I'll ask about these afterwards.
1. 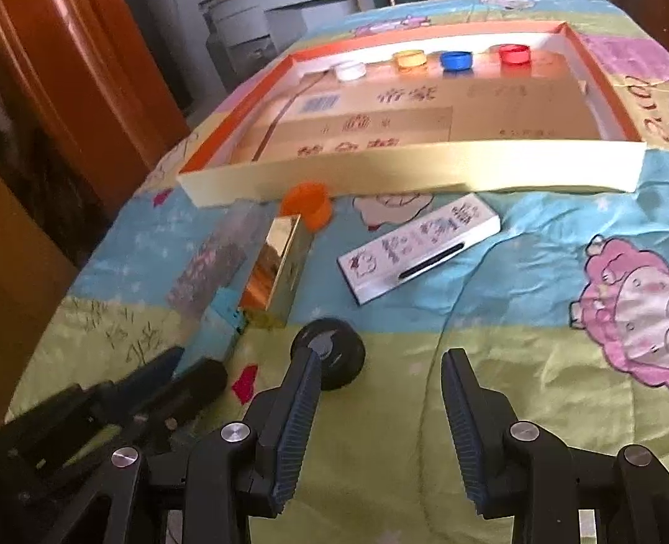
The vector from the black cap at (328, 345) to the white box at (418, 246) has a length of 6.1 cm.
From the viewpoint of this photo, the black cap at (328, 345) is 15.2 cm away.
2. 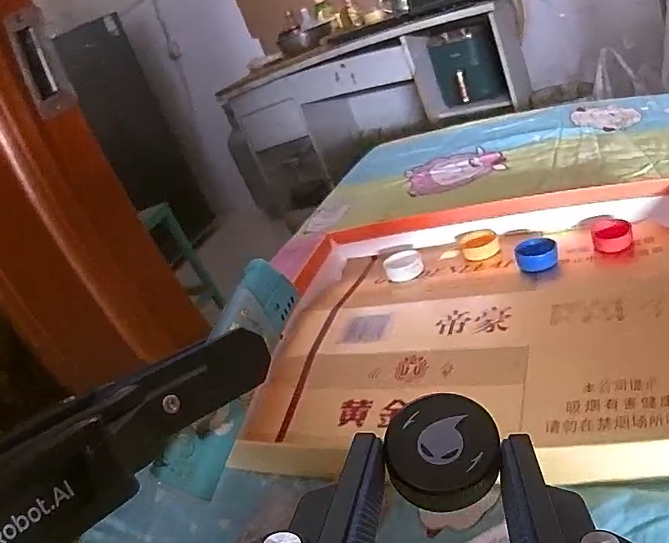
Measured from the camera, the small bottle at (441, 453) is 11.3 cm away.
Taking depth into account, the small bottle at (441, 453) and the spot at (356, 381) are 20.1 cm apart.
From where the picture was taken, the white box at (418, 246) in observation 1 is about 17.2 cm away.
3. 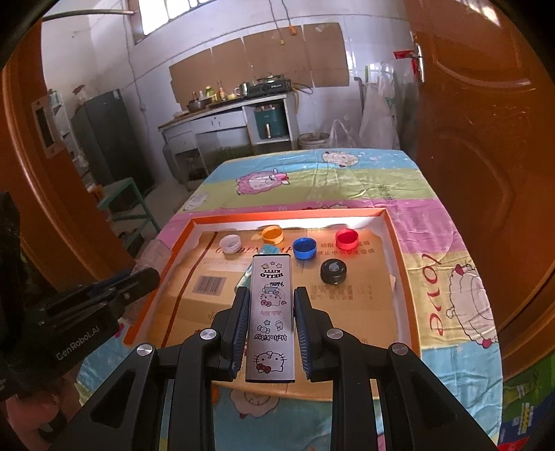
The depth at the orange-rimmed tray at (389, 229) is 24.5 cm.
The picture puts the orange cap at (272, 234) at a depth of 30.3 cm.
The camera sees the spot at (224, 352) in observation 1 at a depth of 17.6 cm.
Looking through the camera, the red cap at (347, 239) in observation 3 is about 26.9 cm away.
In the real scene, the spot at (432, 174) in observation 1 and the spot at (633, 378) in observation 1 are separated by 14.2 cm, point to point.
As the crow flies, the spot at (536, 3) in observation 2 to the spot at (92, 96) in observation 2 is 218.1 cm.
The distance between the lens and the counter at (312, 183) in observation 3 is 40.7 cm.
